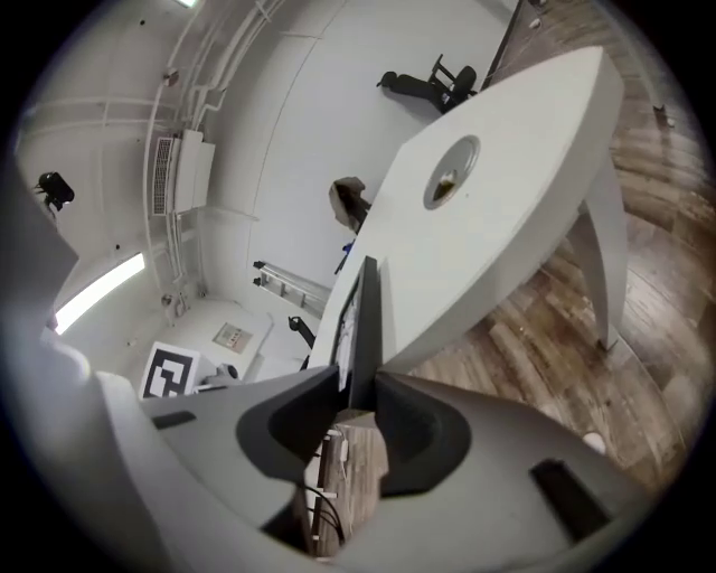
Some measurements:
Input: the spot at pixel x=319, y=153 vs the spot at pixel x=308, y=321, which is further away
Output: The spot at pixel x=308, y=321.
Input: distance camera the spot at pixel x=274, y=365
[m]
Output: 2.50 m.
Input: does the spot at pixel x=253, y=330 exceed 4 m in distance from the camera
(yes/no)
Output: No.
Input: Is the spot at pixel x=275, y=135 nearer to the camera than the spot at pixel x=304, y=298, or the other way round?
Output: The spot at pixel x=275, y=135.
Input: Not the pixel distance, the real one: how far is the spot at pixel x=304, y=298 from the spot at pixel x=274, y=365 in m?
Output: 1.28 m.
